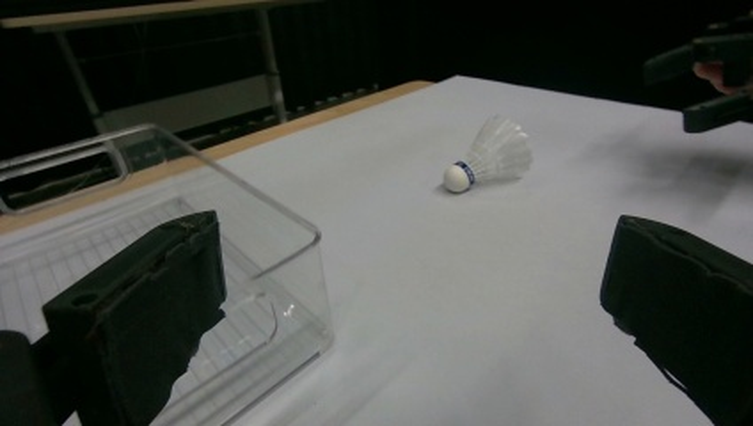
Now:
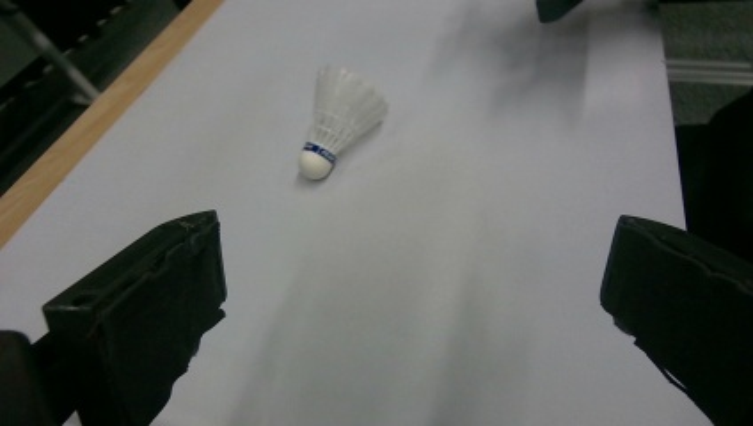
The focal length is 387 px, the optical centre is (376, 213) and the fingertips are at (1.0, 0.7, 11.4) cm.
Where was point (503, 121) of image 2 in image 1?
[628, 202]
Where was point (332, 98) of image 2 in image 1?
[492, 136]
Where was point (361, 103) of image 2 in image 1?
[512, 147]
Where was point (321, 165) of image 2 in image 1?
[463, 180]
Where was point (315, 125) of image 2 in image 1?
[469, 151]
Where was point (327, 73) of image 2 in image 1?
[495, 120]
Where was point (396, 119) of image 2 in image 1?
[534, 179]
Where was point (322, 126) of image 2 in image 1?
[474, 153]
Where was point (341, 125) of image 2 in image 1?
[490, 157]
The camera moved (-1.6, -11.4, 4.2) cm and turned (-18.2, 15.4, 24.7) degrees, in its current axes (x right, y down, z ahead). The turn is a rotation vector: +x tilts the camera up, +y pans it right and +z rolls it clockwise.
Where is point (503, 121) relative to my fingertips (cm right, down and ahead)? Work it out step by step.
Same point in image 1: (628, 202)
Lens distortion: small
Corrected for the turn = (628, 202) rotated by (18.2, -15.4, -24.7) degrees = (466, 3)
Shift in y = 3 - 121 = -118 px
Pixels from centre = 3 - 213 = -210 px
Depth = (focal length * move down - pixels from centre * move ahead) / shift = (387 * (-11.4) - (-210) * 4.2) / (-118) = (-4411.8 - (-882)) / (-118) = -3529.8 / (-118) = 29.9 cm
Right of the camera = (x - centre x) * depth / focal length = (503 - 376) * 29.9 / 387 = 9.8 cm
Down from the camera = (y - centre y) * depth / focal length = (121 - 213) * 29.9 / 387 = -7.1 cm
From the fingertips = (right, down, depth) - fingertips = (9.8, -7.1, 29.9) - (1.0, 0.7, 11.4) = (8.8, -7.8, 18.5) cm
Would closing now pinch that exact spot? no
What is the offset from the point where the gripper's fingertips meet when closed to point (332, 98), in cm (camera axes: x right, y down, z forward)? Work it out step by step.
Same point in image 1: (492, 136)
Lens distortion: small
Corrected for the turn = (492, 136) rotated by (18.2, -15.4, -24.7) degrees = (320, -22)
Shift in y = -22 - 98 = -120 px
Pixels from centre = -22 - 213 = -235 px
Depth = (focal length * move down - pixels from centre * move ahead) / shift = (387 * (-11.4) - (-235) * 4.2) / (-120) = (-4411.8 - (-987)) / (-120) = -3424.8 / (-120) = 28.5 cm
Right of the camera = (x - centre x) * depth / focal length = (332 - 376) * 28.5 / 387 = -3.2 cm
Down from the camera = (y - centre y) * depth / focal length = (98 - 213) * 28.5 / 387 = -8.5 cm
From the fingertips = (right, down, depth) - fingertips = (-3.2, -8.5, 28.5) - (1.0, 0.7, 11.4) = (-4.2, -9.2, 17.1) cm
Would closing now pinch that exact spot? no
